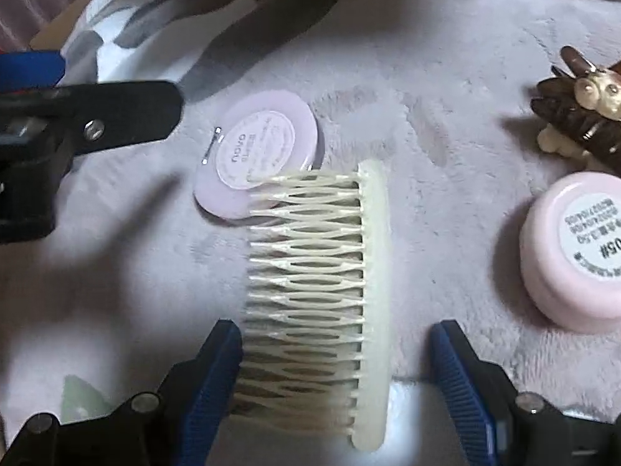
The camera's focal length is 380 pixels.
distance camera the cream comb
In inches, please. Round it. ~5 in
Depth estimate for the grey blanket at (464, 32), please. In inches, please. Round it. ~6 in
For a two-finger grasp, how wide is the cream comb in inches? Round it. ~2 in
